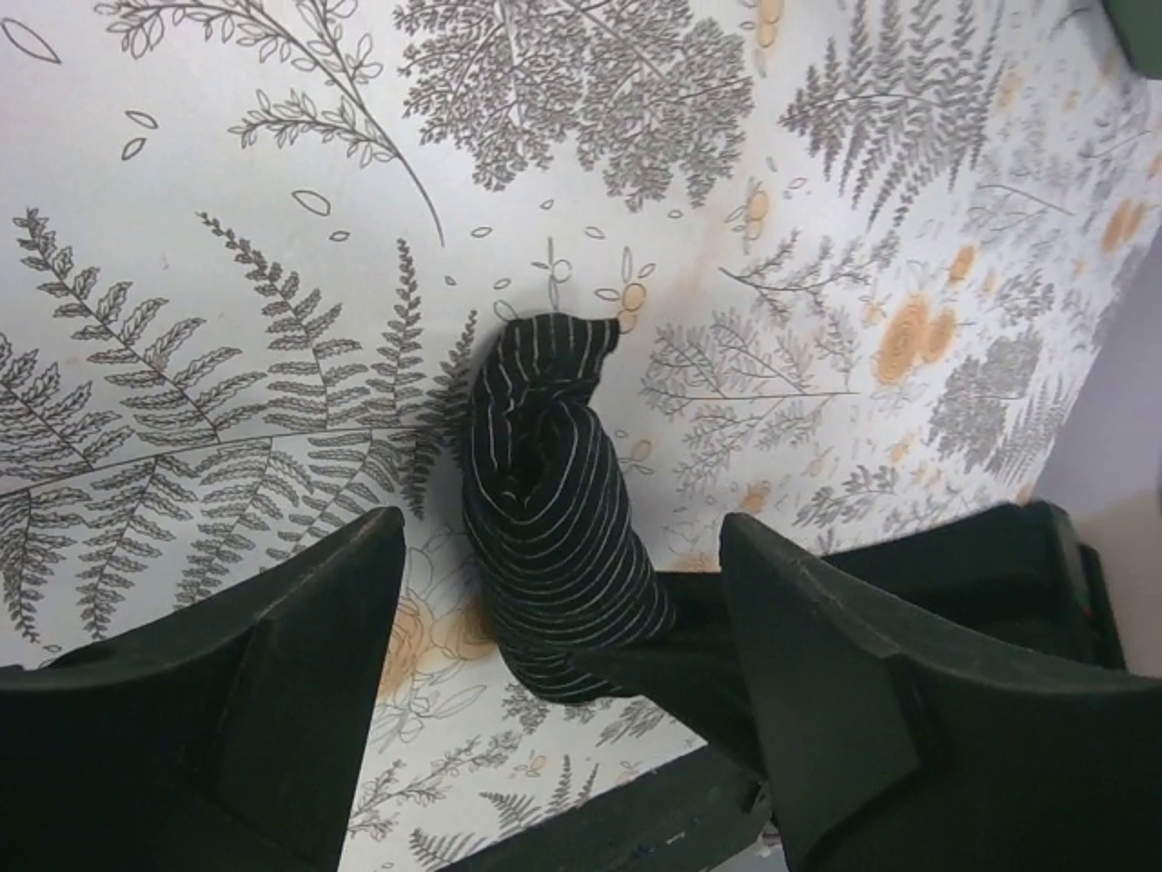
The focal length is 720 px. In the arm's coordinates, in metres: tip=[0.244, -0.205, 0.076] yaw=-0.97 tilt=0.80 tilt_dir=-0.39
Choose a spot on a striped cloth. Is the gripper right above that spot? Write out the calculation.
Striped cloth: pixel (571, 585)
Where the gripper would land: (412, 430)
Error right in the image ~ 0.020 m
Error up in the image ~ -0.038 m
Image right, in the arm's axes = (cos(yaw), sin(yaw)) = (cos(-0.97), sin(-0.97)) = (0.565, -0.825)
Image up, in the arm's axes = (-sin(yaw), cos(yaw)) = (0.825, 0.565)
Move = error right * image right + error up * image up = 0.020 * (0.565, -0.825) + (-0.038) * (0.825, 0.565) = (-0.020, -0.038) m
Target = tip + move = (0.244, -0.205) + (-0.020, -0.038) = (0.224, -0.243) m
Distance to move = sqrt((-0.020)**2 + (-0.038)**2) = 0.043 m
Lined up (within 0.02 m)? 0.043 >= 0.02, so no
